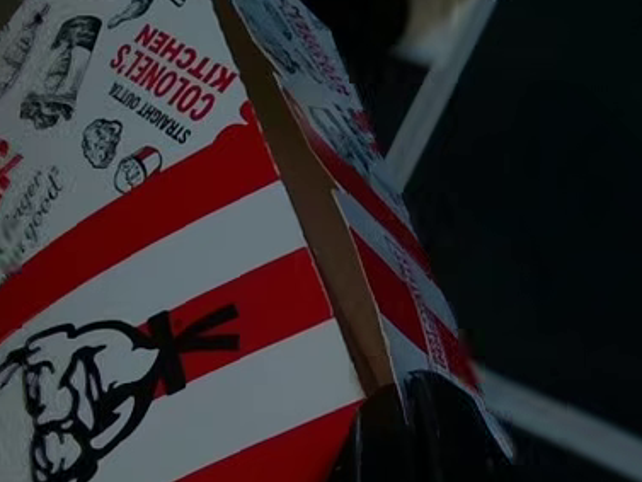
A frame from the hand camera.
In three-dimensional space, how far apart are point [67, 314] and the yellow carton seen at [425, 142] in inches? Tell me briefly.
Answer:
I can't see the yellow carton here.
